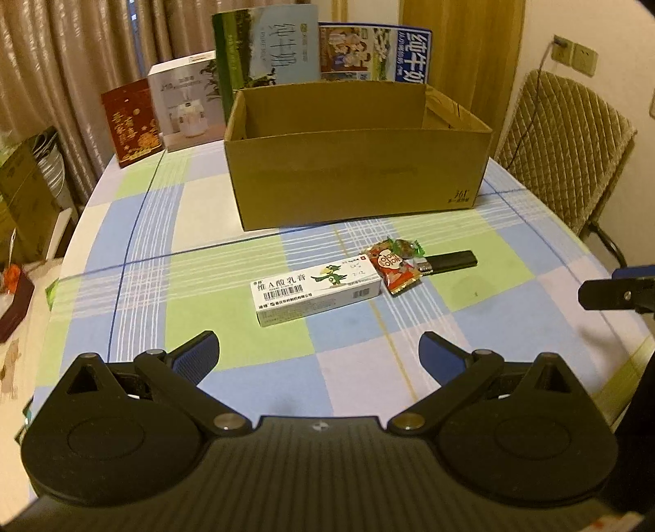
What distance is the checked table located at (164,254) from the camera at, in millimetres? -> The camera is 363 mm from the checked table located at (164,254).
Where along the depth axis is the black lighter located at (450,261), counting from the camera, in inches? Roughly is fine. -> Approximately 13 in.
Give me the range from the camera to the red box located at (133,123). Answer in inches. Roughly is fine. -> Maybe 19 in.
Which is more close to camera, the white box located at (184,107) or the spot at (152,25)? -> I'd say the white box located at (184,107).
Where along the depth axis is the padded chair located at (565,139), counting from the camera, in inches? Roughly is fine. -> Approximately 25 in.
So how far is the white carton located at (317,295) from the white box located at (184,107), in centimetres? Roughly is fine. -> Best guess: 48 cm.
